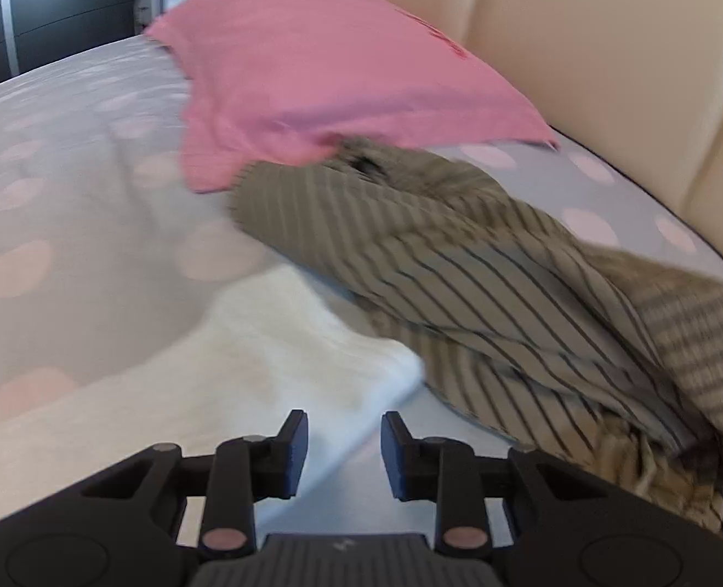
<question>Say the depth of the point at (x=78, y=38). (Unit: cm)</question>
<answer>128.7</answer>
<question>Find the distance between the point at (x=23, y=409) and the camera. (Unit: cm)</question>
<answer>18.4</answer>
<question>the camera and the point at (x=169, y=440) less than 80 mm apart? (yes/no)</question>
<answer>No.</answer>
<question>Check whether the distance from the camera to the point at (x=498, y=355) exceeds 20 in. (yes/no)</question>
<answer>No.</answer>
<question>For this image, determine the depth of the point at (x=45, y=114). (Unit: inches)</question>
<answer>19.6</answer>
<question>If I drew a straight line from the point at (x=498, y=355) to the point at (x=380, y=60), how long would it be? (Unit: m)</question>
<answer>0.392</answer>
